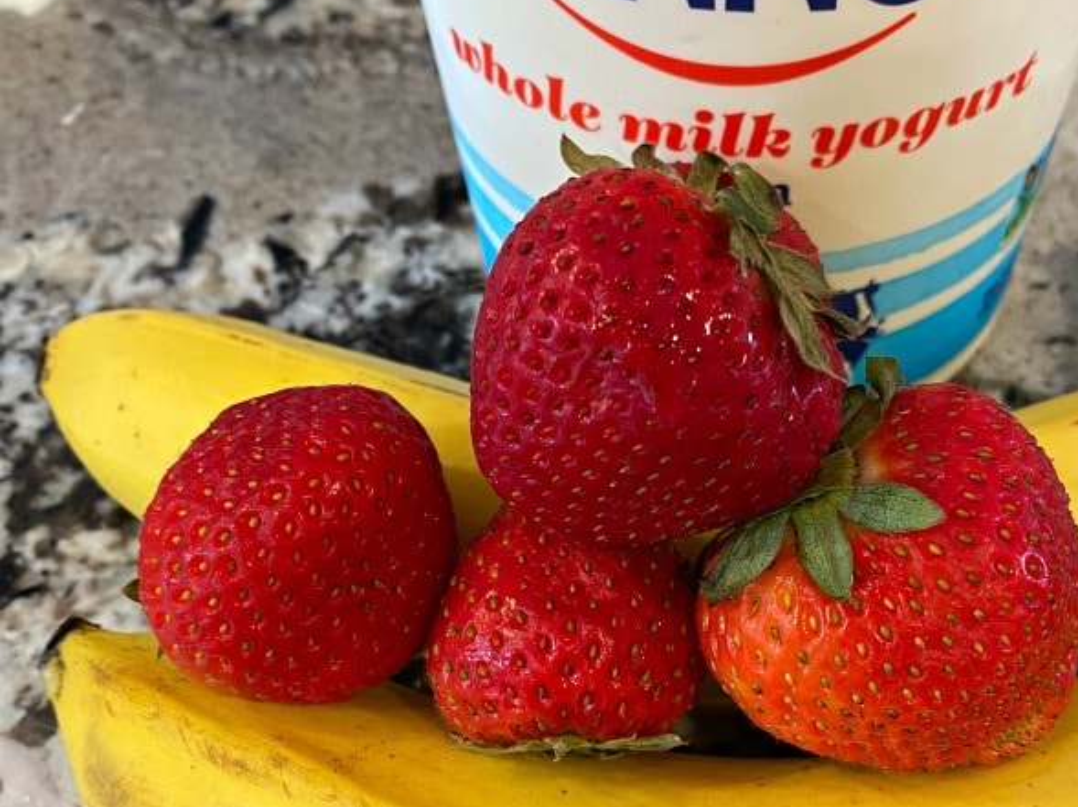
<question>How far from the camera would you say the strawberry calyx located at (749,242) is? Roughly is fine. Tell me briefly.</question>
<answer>9 inches or so.</answer>
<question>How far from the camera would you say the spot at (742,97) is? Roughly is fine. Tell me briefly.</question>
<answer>10 inches or so.</answer>
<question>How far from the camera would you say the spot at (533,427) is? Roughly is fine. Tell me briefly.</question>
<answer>10 inches or so.</answer>
